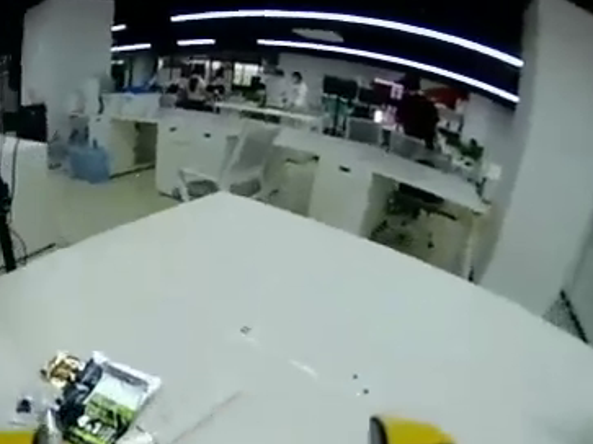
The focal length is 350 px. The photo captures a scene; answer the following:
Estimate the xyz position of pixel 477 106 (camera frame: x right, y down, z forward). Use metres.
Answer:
(3.115, -1.965, 4.928)

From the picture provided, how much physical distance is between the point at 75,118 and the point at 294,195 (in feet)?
9.11

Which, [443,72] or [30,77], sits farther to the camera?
[443,72]

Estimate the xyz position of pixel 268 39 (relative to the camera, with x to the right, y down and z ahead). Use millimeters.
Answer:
(-280, -3044, 5147)

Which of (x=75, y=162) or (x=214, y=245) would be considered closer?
(x=214, y=245)

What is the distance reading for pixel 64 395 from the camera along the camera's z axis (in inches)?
12.96

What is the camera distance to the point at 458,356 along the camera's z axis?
601 millimetres

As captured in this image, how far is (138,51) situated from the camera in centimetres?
472.7

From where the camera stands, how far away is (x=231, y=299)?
62.8cm

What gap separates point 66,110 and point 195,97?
2.05m

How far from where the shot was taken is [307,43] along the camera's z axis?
521.8 centimetres

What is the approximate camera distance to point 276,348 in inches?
20.86

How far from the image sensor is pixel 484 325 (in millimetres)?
730

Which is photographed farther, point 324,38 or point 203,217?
point 324,38

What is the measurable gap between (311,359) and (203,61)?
5.61 metres

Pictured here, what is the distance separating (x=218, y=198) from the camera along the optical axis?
1.15 metres

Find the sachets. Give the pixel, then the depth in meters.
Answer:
[97, 397], 0.347 meters

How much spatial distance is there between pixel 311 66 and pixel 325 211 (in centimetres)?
385.5
